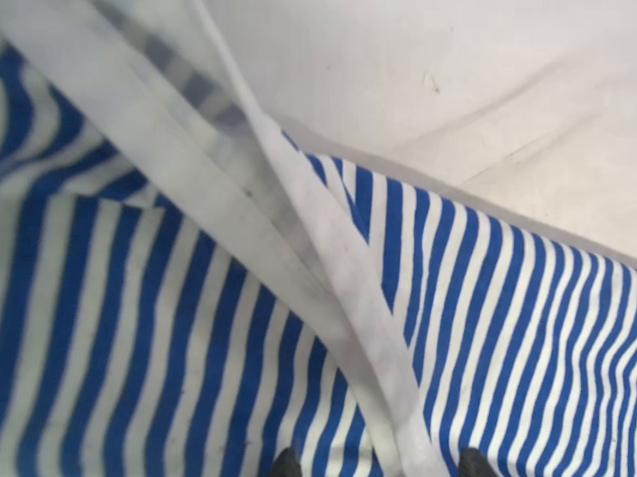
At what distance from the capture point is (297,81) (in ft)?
0.37

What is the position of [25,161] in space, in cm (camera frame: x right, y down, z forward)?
(-6.7, -1.6, 10.1)

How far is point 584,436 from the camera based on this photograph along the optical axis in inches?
4.95

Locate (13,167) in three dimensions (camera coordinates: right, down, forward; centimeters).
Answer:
(-6.9, -1.5, 10.1)

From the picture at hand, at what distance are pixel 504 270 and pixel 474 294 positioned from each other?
14 millimetres

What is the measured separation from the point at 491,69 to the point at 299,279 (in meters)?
0.09

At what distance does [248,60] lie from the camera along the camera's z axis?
0.11 meters

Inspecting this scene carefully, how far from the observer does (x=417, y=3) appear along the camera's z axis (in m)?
0.12

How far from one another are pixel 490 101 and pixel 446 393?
0.314 ft

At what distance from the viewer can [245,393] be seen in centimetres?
10.8

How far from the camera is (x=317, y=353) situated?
0.11 m

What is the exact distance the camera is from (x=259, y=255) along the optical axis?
0.10 metres

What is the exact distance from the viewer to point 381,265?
110mm

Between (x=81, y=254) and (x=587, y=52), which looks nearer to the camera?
(x=81, y=254)

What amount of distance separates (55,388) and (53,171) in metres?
0.05

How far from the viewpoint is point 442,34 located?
0.12 metres

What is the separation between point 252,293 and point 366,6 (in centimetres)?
8.7

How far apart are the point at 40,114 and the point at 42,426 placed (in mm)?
71

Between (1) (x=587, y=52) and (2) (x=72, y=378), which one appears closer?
(2) (x=72, y=378)

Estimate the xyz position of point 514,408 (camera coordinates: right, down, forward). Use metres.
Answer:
(0.072, 0.059, 0.121)
